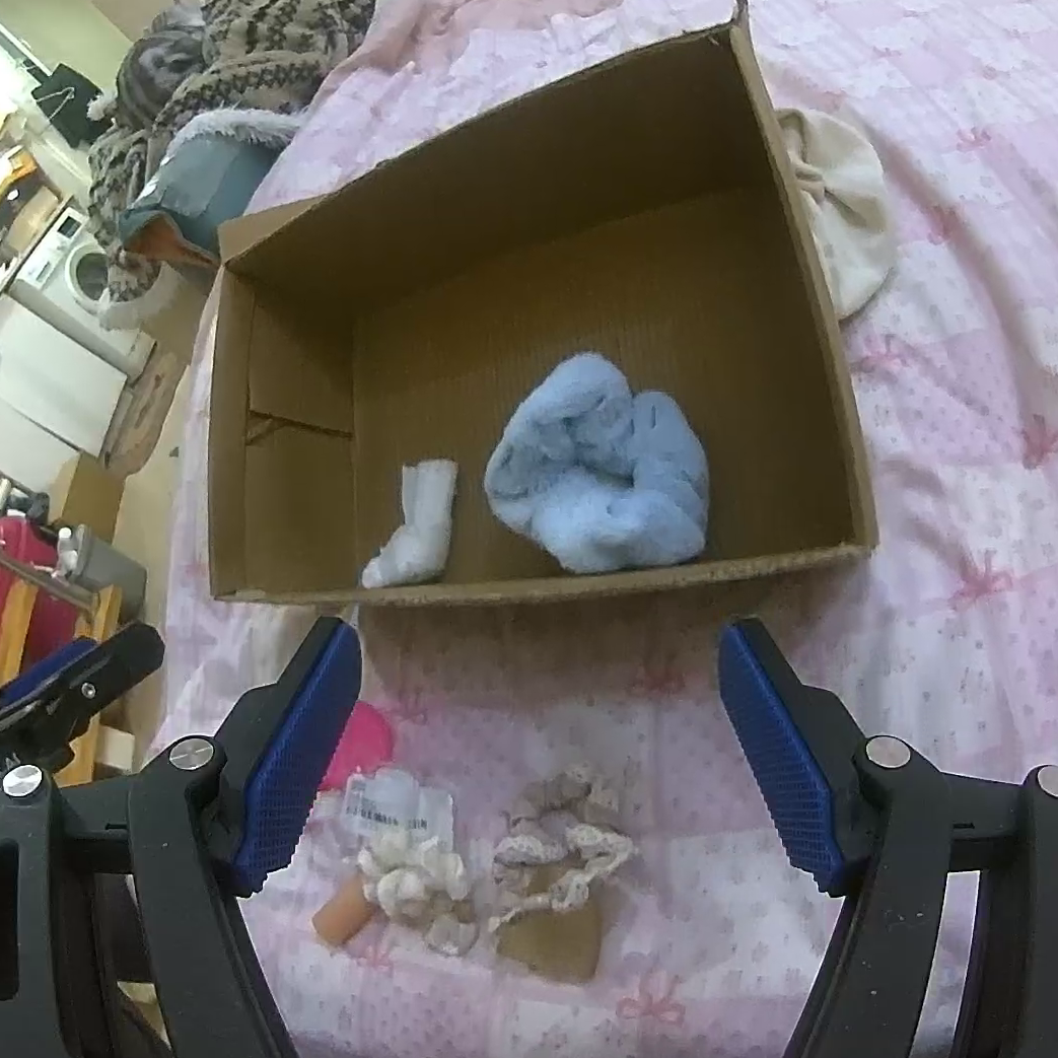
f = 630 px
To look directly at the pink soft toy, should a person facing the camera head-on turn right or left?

Right.

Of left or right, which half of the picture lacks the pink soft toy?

Right.

